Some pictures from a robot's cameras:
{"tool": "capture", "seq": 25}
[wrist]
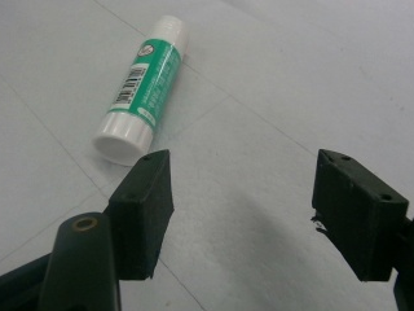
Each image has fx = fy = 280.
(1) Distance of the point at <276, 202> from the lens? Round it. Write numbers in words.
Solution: thirteen centimetres
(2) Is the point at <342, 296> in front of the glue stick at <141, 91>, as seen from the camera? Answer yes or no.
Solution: yes
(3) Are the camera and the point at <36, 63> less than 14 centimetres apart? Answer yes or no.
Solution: no
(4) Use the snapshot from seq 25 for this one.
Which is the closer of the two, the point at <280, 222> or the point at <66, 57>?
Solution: the point at <280, 222>
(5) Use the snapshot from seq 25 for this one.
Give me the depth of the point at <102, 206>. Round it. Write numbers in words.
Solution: thirteen centimetres
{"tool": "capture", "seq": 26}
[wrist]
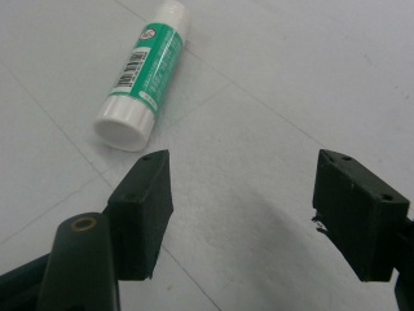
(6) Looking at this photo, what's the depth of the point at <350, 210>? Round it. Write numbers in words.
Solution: eight centimetres
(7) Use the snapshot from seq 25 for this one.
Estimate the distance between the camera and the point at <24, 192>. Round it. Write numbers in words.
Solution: fourteen centimetres
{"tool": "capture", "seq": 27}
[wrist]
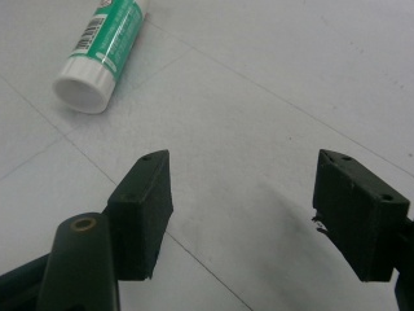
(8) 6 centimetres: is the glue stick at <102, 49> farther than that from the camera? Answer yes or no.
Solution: yes
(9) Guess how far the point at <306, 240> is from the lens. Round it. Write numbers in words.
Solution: eleven centimetres
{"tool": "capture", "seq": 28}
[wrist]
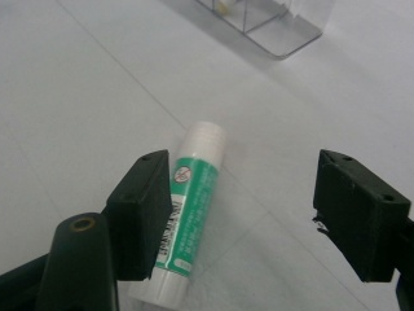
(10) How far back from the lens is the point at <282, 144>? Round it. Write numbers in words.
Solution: eighteen centimetres
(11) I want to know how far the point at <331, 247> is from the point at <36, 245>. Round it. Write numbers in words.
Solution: sixteen centimetres
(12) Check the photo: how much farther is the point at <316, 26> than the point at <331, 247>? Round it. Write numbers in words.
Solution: seven centimetres
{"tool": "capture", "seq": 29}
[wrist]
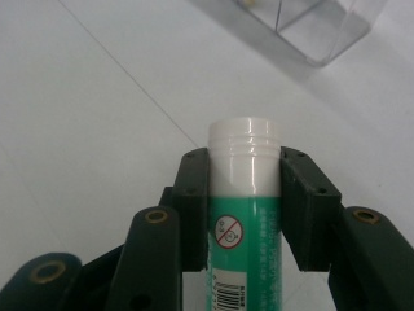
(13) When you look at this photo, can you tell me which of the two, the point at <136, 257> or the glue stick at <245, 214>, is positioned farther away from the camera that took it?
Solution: the glue stick at <245, 214>
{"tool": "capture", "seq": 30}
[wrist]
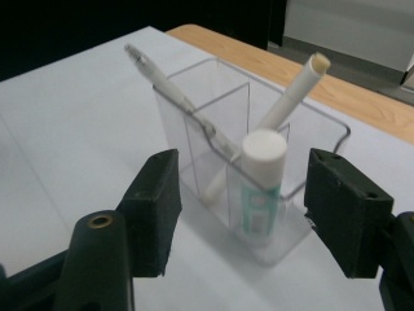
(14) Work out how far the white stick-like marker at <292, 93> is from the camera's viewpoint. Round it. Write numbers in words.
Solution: eighteen centimetres
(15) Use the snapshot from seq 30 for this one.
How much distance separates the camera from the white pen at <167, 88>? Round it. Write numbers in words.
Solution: twenty centimetres
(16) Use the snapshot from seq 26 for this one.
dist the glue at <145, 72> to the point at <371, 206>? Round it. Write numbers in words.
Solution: eleven centimetres
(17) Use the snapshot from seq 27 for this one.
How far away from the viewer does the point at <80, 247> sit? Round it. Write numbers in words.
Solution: six centimetres
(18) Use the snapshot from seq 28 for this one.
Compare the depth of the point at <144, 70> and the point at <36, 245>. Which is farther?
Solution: the point at <144, 70>
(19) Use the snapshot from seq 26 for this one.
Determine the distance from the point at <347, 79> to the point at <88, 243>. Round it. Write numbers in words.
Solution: eighteen centimetres
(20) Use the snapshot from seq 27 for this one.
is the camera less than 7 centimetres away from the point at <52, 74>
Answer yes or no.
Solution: no
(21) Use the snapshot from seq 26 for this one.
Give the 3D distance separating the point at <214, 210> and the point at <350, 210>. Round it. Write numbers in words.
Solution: six centimetres
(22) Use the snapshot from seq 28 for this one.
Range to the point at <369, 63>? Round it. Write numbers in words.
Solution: twenty-two centimetres
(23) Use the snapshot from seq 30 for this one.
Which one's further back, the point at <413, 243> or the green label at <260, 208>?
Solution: the green label at <260, 208>
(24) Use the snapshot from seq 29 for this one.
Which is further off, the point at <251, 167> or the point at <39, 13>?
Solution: the point at <39, 13>
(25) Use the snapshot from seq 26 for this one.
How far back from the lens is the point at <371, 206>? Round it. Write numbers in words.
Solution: seven centimetres
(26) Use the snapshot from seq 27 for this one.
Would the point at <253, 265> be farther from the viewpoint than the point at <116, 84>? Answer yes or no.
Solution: no
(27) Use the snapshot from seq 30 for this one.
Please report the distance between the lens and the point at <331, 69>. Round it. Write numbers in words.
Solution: one hundred fifty-six centimetres
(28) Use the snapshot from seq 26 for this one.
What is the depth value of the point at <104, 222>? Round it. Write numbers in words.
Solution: seven centimetres
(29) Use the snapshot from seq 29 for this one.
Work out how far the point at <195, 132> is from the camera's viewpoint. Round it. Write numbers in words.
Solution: seventeen centimetres
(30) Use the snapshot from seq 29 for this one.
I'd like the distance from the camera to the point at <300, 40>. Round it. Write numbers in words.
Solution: eighteen centimetres
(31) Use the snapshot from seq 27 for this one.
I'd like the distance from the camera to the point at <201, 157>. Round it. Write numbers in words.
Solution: thirteen centimetres
